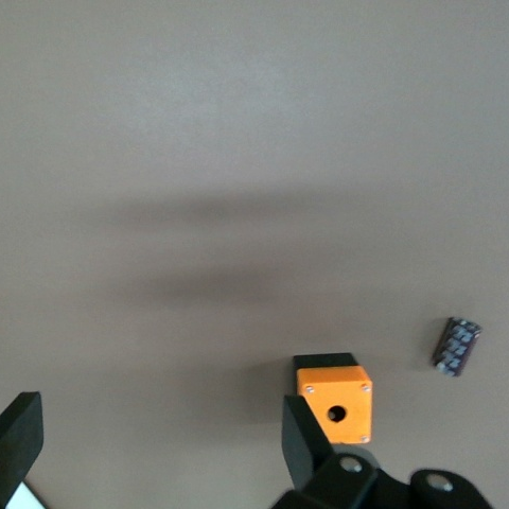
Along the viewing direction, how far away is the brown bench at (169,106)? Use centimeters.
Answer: 43.1 cm
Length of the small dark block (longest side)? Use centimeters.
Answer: 6.8 cm
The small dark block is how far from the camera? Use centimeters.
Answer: 45.7 cm
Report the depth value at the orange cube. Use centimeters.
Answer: 44.1 cm
